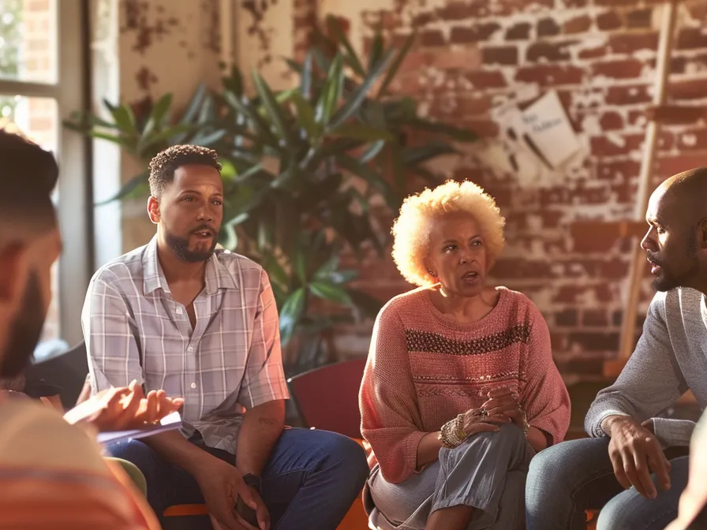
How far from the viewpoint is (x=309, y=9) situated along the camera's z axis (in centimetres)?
459

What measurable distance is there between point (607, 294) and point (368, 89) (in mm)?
1170

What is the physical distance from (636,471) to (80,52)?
3013 mm

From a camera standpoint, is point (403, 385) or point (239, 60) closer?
point (403, 385)

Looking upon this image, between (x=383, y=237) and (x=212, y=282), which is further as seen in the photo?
(x=383, y=237)

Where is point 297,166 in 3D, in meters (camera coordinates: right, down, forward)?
(-0.19, -0.34, 3.97)

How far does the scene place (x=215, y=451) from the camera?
2.81m

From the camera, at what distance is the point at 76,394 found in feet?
10.1

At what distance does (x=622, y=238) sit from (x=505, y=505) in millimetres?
1825

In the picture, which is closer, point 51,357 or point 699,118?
point 51,357

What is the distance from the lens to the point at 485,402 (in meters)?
2.61

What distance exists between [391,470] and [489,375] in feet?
1.09

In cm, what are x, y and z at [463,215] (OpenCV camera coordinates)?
(28, -13, 287)

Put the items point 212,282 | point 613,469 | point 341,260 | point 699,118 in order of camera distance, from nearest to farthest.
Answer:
point 613,469
point 212,282
point 699,118
point 341,260

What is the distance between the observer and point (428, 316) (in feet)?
9.12

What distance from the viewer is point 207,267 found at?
296 cm

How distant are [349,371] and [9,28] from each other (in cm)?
196

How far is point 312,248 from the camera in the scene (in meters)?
4.08

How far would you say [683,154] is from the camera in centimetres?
395

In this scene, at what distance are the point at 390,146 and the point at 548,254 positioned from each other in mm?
727

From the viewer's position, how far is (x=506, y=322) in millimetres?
2786

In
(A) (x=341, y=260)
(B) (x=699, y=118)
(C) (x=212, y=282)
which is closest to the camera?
(C) (x=212, y=282)

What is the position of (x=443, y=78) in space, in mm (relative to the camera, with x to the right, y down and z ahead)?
(348, -723, 4361)
